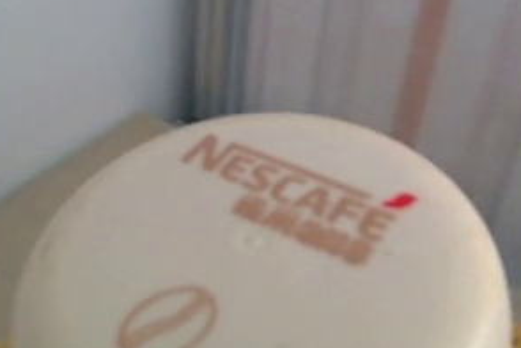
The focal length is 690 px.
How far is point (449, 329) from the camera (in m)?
0.051
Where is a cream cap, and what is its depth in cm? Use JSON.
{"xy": [264, 299], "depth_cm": 5.4}
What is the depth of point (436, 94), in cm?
73.8
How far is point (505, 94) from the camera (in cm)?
69.5
